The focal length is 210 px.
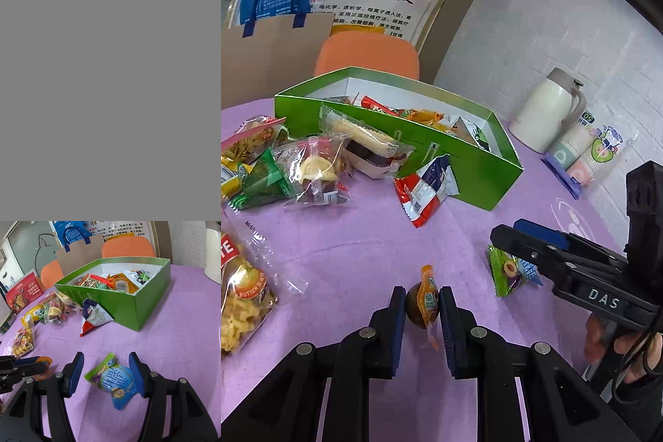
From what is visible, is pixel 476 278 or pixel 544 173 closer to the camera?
pixel 476 278

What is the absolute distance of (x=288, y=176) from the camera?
0.417ft

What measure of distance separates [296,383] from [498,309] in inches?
6.14

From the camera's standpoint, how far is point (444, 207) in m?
0.21

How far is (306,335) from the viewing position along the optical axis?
0.09m

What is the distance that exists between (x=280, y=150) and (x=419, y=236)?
0.14 metres

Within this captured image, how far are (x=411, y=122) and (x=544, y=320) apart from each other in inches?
8.74

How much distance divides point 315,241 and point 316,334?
0.226 feet

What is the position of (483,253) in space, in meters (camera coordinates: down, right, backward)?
(0.030, 0.039, -0.194)

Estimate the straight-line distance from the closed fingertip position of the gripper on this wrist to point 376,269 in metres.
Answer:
0.04

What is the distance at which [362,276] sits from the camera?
0.438 feet

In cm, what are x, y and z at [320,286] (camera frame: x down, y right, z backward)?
(4.2, -7.9, -11.6)

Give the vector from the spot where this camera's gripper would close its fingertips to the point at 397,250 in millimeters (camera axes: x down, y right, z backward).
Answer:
(-23, -23, -33)

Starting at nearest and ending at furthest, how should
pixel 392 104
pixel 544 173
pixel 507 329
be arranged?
pixel 507 329 < pixel 392 104 < pixel 544 173

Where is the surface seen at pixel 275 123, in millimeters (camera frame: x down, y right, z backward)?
(-101, -158, -140)

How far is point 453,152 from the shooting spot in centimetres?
18.6

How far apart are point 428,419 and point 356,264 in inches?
4.69

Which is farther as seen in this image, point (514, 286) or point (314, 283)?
point (514, 286)

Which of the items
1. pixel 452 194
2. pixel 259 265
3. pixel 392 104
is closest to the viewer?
pixel 259 265

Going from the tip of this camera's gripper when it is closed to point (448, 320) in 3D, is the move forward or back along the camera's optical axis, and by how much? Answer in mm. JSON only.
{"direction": "back", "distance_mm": 42}

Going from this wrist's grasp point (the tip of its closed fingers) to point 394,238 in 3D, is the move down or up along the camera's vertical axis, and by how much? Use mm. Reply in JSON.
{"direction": "up", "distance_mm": 31}

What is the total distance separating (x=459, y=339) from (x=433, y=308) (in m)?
0.04

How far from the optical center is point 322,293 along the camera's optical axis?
11.4 cm

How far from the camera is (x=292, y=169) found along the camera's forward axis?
0.12 meters

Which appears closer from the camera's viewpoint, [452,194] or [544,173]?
[452,194]

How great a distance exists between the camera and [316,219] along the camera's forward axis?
5.74 inches

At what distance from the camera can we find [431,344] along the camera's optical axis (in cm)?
11.4
